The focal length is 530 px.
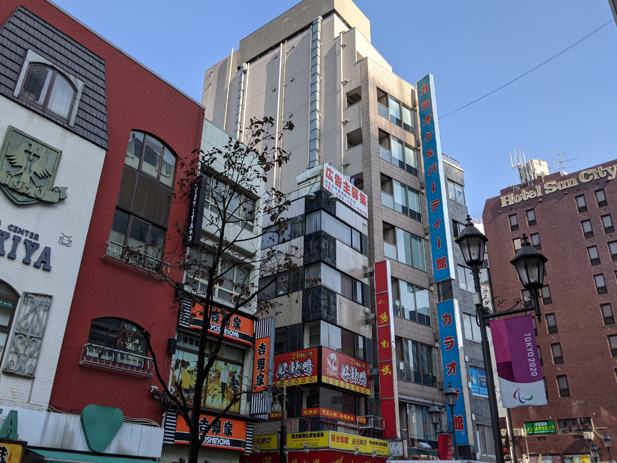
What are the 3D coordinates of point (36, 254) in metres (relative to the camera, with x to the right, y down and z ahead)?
(-9.01, 0.75, 17.30)

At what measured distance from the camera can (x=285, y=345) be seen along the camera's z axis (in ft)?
103

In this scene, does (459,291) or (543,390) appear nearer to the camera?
(543,390)

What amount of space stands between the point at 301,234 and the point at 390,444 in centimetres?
1318

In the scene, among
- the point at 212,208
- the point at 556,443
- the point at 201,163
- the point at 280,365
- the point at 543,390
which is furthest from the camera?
the point at 556,443

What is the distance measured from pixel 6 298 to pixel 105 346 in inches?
152

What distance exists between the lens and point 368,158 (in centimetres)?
3978

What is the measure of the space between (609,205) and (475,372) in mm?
40507

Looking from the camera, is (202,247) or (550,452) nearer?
(202,247)

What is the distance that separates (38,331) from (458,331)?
86.1ft

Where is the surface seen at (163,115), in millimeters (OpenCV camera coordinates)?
(-6577, -5277, 23697)

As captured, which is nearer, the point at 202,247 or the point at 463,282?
the point at 202,247

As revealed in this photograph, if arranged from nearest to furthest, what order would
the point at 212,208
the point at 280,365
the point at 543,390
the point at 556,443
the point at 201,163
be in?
the point at 543,390 → the point at 201,163 → the point at 212,208 → the point at 280,365 → the point at 556,443

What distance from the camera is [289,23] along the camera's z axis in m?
52.9

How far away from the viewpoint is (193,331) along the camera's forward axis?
2270 centimetres

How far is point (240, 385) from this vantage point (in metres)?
23.7

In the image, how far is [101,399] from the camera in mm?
18138

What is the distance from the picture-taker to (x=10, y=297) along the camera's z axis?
649 inches

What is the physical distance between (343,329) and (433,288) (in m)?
10.0

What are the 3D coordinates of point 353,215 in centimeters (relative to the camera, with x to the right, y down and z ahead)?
(306, -110, 3563)

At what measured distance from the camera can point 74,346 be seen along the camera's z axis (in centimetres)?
1787

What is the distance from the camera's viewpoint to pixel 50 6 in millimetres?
20175

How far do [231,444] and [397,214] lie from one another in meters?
22.0
